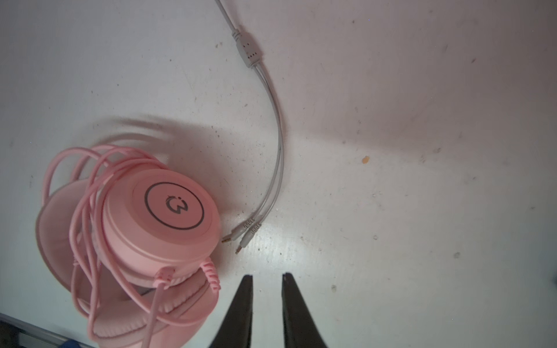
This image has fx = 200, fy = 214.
| lateral move to align with the pink headphones | 9 cm left |
| lens-to-pink headphones distance | 14 cm |
